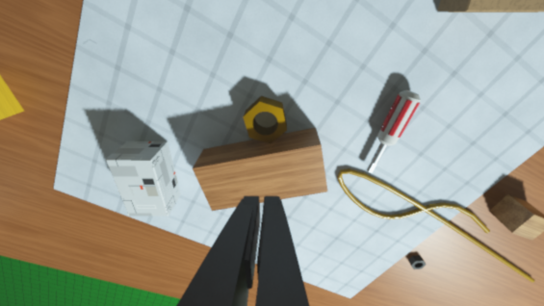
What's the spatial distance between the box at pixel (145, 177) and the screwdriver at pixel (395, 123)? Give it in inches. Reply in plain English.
The vector from the box at pixel (145, 177) to the screwdriver at pixel (395, 123) has a length of 8.2 in.
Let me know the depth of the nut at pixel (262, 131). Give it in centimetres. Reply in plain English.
Seen from the camera, the nut at pixel (262, 131) lies at a depth of 20.9 cm.
